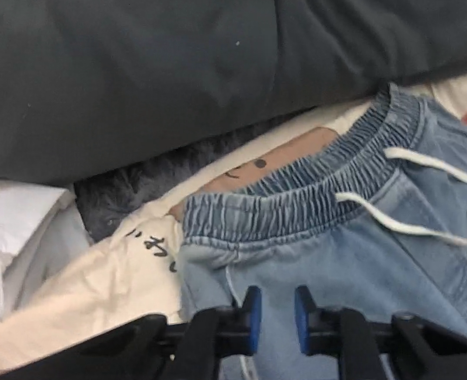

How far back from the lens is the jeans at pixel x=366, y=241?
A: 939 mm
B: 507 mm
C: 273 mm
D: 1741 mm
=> C
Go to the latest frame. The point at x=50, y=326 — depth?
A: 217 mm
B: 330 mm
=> A
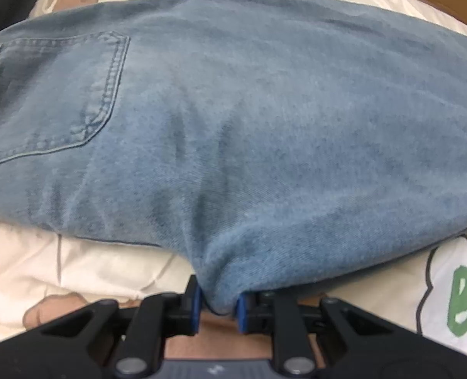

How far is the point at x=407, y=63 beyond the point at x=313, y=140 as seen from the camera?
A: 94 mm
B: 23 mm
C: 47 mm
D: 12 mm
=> C
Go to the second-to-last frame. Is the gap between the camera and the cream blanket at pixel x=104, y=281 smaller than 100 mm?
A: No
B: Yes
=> A
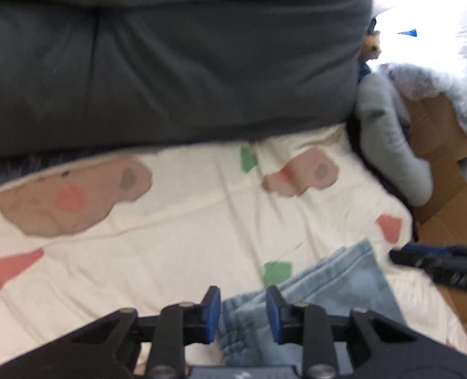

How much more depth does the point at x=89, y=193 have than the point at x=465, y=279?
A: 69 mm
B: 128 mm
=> B
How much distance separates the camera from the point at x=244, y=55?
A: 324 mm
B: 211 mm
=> A
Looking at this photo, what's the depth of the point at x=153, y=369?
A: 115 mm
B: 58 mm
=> B
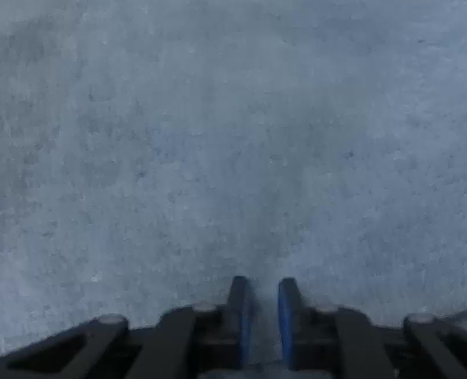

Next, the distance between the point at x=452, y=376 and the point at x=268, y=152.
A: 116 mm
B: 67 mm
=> A
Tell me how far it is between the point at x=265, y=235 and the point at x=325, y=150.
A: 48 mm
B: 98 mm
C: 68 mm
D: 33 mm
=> A
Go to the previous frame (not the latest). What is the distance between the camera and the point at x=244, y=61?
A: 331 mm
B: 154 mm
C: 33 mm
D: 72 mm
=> A
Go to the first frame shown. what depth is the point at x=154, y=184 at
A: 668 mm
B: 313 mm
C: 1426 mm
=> B
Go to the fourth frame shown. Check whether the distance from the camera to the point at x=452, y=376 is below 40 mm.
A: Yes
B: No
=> B
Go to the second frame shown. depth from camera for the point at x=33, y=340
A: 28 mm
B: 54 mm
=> B
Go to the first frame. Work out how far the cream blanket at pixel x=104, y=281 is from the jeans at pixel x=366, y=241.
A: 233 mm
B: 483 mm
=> A
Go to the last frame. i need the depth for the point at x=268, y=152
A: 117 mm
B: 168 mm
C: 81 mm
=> B
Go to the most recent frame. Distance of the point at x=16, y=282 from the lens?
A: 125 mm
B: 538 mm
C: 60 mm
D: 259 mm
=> A
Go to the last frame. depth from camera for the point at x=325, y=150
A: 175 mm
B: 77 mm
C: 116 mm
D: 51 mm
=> A
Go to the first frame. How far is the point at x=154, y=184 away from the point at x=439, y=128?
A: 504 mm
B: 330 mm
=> B
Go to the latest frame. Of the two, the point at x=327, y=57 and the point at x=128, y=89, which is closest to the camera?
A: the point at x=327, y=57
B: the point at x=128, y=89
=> B
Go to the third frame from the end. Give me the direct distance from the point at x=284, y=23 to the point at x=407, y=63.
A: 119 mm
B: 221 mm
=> A
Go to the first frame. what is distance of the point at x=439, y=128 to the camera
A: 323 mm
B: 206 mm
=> A
